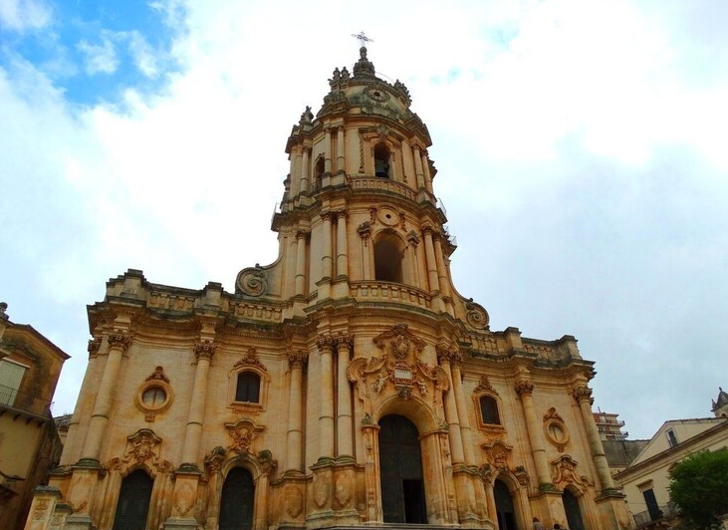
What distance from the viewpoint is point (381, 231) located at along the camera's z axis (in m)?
27.4

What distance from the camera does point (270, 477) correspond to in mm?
21409

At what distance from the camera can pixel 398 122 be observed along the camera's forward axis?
32.4 metres

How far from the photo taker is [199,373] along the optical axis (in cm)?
2241

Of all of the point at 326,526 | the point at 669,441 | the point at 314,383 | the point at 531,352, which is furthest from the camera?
the point at 669,441

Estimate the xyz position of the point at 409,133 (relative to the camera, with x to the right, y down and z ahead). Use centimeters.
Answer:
(265, -758, 3266)

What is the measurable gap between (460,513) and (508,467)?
474 centimetres

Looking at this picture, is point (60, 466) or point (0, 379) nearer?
point (60, 466)

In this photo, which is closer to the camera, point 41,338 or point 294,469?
point 294,469

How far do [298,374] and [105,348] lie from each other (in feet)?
25.4

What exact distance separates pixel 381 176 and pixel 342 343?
12.0 meters

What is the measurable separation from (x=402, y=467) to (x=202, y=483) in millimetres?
7514

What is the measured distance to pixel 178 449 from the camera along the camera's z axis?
21094mm

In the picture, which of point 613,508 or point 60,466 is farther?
point 613,508

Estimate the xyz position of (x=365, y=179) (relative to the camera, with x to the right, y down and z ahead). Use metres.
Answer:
(0.10, -4.33, 28.66)

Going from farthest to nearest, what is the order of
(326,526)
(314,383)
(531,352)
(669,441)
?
(669,441) > (531,352) > (314,383) > (326,526)

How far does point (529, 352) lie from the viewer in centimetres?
2857

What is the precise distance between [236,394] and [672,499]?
25707mm

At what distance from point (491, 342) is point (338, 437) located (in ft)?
35.8

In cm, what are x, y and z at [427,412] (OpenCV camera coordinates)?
(251, 581, 2212)

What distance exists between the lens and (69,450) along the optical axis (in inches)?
791

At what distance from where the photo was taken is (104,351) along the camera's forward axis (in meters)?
22.3

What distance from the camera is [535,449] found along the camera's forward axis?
25.3 metres
